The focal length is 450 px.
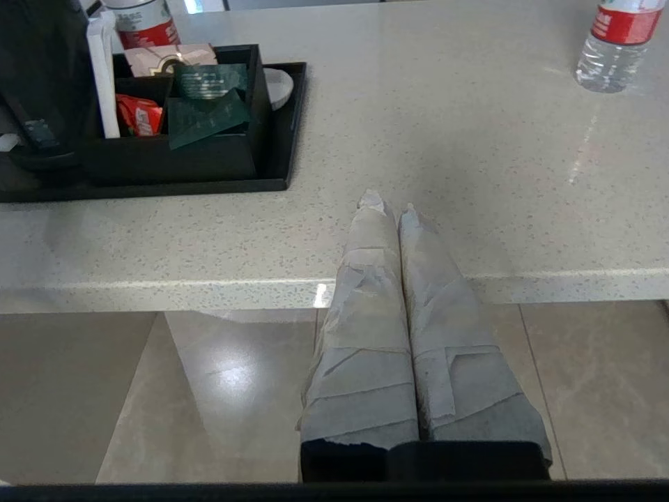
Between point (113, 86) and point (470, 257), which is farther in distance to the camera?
point (113, 86)

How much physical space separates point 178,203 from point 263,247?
101mm

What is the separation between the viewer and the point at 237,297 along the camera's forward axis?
1.150 feet

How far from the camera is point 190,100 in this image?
0.378 meters

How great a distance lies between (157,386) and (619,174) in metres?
1.195

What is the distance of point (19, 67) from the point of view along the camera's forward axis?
381mm

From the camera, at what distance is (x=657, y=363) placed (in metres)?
1.073

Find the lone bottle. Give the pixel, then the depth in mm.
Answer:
(617,42), 426 mm

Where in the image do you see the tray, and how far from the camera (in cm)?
(118, 187), 39.9 cm

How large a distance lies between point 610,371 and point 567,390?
5.00 inches

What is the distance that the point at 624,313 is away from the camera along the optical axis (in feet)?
3.881

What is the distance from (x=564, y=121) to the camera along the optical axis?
1.414 feet

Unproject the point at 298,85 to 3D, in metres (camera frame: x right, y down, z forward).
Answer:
(-0.039, -0.184, 0.501)

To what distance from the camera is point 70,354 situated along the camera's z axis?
39.85 inches

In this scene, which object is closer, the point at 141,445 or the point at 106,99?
the point at 106,99

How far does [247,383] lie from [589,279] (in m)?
1.024

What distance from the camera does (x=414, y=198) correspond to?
1.229 ft

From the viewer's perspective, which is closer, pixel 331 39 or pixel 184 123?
pixel 184 123

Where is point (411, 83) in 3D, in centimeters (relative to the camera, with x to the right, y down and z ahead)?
(8.8, -19.0, 50.2)
